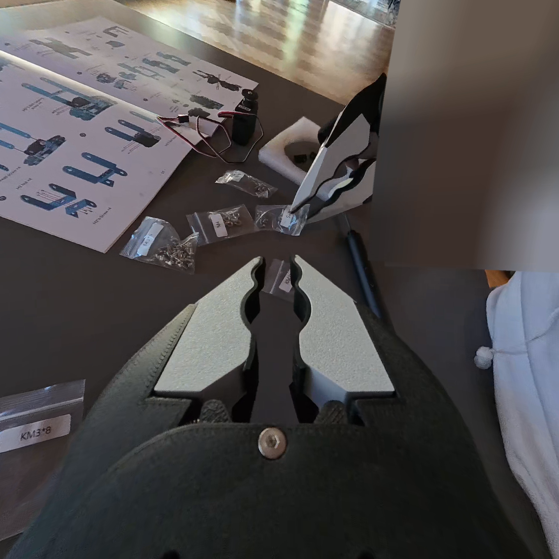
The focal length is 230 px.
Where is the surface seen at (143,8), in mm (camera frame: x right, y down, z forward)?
(-1814, -3611, 3120)

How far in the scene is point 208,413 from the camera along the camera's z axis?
0.192ft

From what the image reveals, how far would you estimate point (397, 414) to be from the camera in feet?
0.192

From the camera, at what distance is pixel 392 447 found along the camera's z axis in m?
0.049

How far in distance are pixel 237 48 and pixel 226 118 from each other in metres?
4.104

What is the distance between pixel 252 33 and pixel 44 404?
17.020ft

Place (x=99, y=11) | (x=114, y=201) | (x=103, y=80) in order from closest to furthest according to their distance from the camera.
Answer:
(x=114, y=201) < (x=103, y=80) < (x=99, y=11)

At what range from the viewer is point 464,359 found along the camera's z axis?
0.724 ft

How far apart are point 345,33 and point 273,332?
6.971 m

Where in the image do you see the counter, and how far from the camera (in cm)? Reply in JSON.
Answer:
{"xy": [90, 317], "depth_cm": 16.2}

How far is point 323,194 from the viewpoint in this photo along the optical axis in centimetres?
28.1

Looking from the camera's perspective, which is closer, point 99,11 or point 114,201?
point 114,201

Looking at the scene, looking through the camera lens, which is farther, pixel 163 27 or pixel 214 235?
pixel 163 27

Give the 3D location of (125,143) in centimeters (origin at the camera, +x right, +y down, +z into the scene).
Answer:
(-16.2, -14.3, 24.6)

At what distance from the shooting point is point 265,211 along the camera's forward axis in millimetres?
257

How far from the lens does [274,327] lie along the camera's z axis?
0.627 feet

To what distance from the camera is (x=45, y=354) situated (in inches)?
5.72

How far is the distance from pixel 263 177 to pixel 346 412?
278mm
